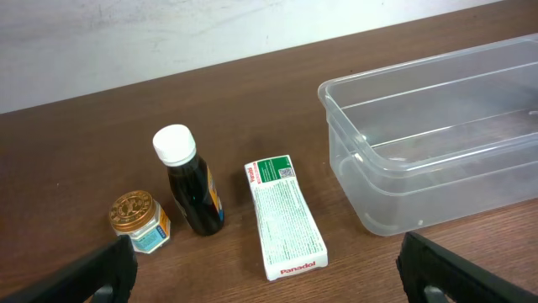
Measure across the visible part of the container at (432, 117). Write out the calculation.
True span ≈ 15.5 cm
Edges: (425, 59), (460, 216)
Apparent span = √((460 - 425)² + (216 - 59)²) = 161 px
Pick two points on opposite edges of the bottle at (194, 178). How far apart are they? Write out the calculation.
True span ≈ 3.4 cm
Edges: (171, 187), (210, 172)
Apparent span = √((210 - 171)² + (187 - 172)²) = 42 px
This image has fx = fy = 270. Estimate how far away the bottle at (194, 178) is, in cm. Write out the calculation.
Distance from the camera = focal length · true span / apparent span = 270 · 3.4 / 42 = 21.9 cm
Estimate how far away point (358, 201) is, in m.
0.26
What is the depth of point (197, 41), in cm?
55.8
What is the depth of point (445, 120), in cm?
33.3
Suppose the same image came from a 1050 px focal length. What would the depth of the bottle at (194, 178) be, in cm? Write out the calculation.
Distance from the camera = focal length · true span / apparent span = 1050 · 3.4 / 42 = 85.0 cm
